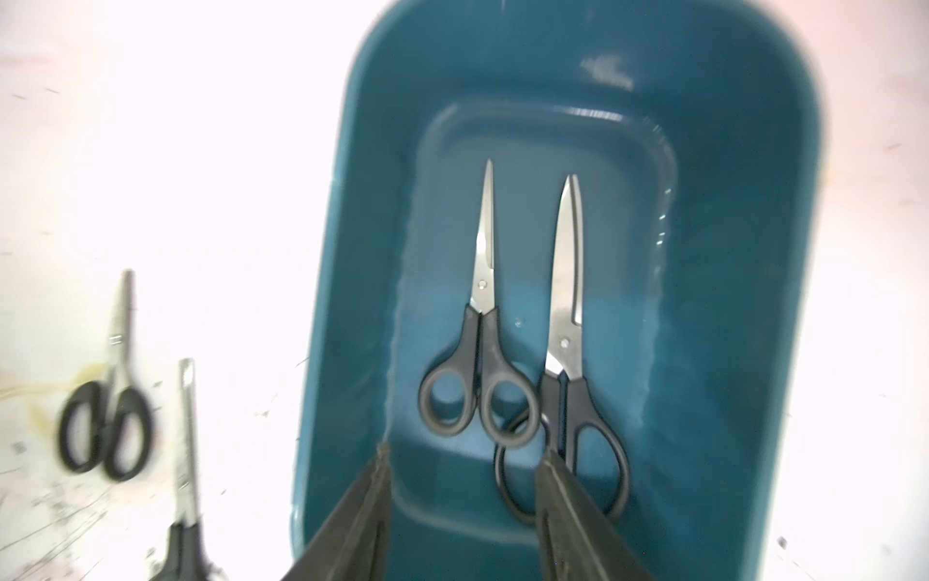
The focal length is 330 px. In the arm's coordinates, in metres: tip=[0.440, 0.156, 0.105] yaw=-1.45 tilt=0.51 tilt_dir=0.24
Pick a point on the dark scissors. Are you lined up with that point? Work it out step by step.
Dark scissors: at (562, 354)
Going straight down, the gripper lands at: (471, 395)
Gap right in the picture ≈ 0.047 m
Gap up in the picture ≈ 0.021 m
Picture right, in the arm's axes = (cos(yaw), sin(yaw)) = (cos(-1.45), sin(-1.45)) = (0.121, -0.993)
Picture up, in the arm's axes = (-sin(yaw), cos(yaw)) = (0.993, 0.121)
Move = gap right × picture right + gap up × picture up = 0.047 × (0.121, -0.993) + 0.021 × (0.993, 0.121) = (0.027, -0.044) m
Target = tip + move = (0.440, 0.156) + (0.027, -0.044) = (0.467, 0.112) m
Length of the move = √(0.027² + (-0.044)²) = 0.052 m
Lined up (within 0.02 m)? 0.052 ≥ 0.02, so no
